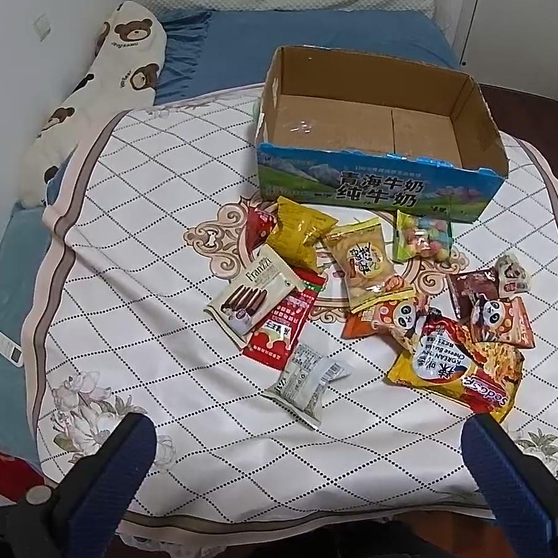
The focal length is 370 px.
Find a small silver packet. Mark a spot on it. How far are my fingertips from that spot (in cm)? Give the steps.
Where the fingertips would meet: at (306, 409), depth ≈ 13.1 cm
Small silver packet: at (307, 382), depth ≈ 41.6 cm
Forward = object depth - fingertip depth = 41.6 - 13.1 = 28.5 cm
Right of the fingertips ≈ 0.0 cm
Down from the fingertips ≈ 4.5 cm
Distance = sqrt(forward^2 + right^2 + down^2) = sqrt(28.5^2 + 0.0^2 + 4.5^2) = 28.9 cm
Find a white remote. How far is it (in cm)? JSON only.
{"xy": [5, 346], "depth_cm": 69.2}
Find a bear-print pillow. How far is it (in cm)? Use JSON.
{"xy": [108, 73], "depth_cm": 104.5}
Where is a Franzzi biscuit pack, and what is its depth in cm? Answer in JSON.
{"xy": [252, 291], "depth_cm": 44.9}
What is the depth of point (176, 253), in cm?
46.6
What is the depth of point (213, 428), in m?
0.415
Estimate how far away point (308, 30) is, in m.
1.244
